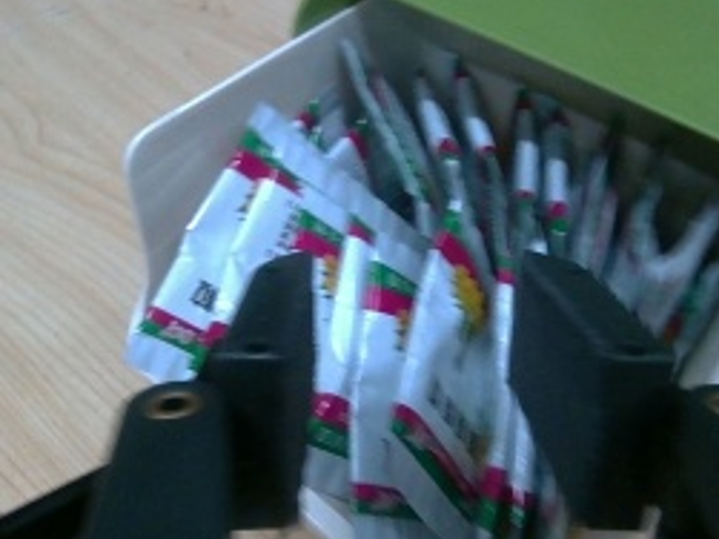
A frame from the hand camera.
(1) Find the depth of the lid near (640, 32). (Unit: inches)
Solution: It's roughly 6.9 in from the lens.
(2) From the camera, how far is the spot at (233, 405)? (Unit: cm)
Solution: It's 7.3 cm away.
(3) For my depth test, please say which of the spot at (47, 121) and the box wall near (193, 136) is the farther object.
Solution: The spot at (47, 121) is the more distant one.
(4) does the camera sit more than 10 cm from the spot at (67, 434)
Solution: Yes
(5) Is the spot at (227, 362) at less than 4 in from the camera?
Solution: Yes
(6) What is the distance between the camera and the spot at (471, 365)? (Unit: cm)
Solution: The depth is 15.5 cm.
